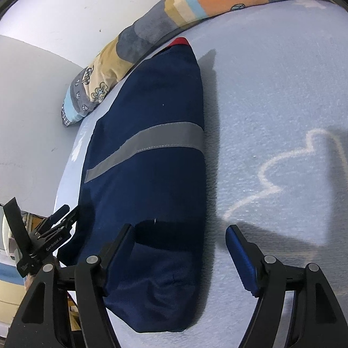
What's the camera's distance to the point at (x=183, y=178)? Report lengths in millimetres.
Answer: That's 120 mm.
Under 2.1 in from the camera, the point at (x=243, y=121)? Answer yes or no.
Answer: No.
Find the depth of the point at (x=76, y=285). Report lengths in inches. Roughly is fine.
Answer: Approximately 2 in.
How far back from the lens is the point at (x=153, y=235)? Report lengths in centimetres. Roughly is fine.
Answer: Somewhere near 11 cm.
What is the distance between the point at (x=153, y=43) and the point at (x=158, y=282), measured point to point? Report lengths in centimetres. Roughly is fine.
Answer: Close to 60 cm.
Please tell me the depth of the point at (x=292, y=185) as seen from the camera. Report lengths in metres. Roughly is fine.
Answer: About 0.08 m from the camera.
